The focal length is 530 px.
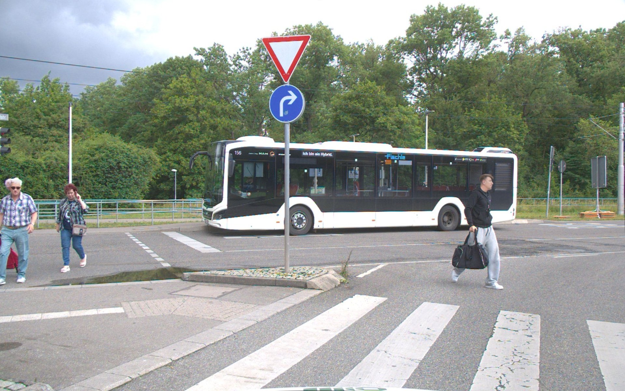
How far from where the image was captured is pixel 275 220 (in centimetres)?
1670

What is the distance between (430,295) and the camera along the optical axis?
762cm

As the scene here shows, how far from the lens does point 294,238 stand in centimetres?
1617

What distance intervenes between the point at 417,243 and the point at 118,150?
28457mm

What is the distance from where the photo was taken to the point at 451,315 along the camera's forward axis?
6401 mm

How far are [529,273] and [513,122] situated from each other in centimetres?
4714

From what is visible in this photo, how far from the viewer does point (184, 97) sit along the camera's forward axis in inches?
2512

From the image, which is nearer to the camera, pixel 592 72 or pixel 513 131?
pixel 513 131

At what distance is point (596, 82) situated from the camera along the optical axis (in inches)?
2735

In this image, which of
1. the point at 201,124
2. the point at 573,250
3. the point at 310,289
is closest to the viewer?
the point at 310,289

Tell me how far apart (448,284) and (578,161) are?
178 ft

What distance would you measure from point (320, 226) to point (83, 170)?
24.8 m

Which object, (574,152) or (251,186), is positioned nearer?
(251,186)

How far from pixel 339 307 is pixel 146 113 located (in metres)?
69.0

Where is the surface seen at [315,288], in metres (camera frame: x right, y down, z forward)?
(-0.03, 1.39, 7.95)

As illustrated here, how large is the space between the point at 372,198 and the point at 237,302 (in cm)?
1153

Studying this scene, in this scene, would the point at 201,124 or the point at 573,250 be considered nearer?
the point at 573,250

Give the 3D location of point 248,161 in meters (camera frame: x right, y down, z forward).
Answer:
(-2.15, -0.90, 16.34)

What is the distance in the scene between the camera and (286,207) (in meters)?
16.9

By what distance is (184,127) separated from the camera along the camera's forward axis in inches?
2342

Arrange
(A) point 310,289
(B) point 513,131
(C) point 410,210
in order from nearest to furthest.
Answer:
(A) point 310,289 → (C) point 410,210 → (B) point 513,131

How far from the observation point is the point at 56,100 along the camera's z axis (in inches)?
2156

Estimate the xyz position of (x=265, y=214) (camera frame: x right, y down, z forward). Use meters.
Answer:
(-1.65, 0.68, 16.56)
